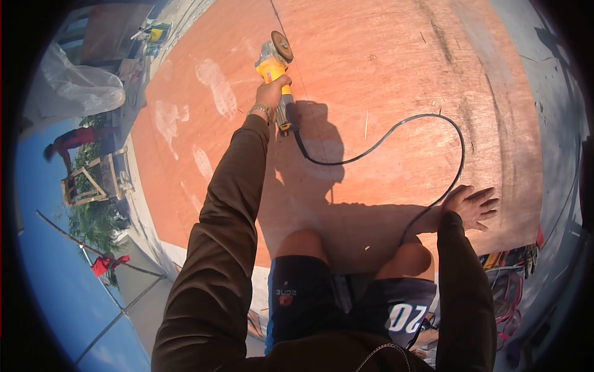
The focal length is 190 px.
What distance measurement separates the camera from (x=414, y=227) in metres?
0.46

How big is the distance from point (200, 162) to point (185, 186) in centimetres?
26.1

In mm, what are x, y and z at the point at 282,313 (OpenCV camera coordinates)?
(-61, 324, 394)

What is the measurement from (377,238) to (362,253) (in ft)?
0.24

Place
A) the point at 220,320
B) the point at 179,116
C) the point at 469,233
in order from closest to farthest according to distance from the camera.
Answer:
the point at 220,320 → the point at 469,233 → the point at 179,116

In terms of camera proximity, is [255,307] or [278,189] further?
[255,307]

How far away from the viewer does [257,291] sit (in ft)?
3.03

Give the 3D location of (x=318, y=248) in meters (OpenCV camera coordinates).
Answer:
(0.033, 0.179, 0.510)

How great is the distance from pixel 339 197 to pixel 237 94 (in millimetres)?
464

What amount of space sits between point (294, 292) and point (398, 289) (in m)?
0.25

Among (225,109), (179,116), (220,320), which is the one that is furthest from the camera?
(179,116)

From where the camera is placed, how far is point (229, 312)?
152mm

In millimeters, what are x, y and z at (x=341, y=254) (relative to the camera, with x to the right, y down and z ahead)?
(109, 220, 564)

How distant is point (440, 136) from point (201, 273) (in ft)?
1.75

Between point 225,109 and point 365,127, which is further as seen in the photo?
point 225,109

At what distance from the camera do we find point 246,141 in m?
0.33

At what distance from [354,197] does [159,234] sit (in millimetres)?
1929

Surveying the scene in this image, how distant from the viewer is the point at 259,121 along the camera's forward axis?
0.37m

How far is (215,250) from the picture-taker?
20.1cm

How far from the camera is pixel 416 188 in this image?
16.91 inches

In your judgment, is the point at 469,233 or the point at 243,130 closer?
the point at 243,130

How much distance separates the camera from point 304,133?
19.45 inches

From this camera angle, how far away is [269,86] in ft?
1.30
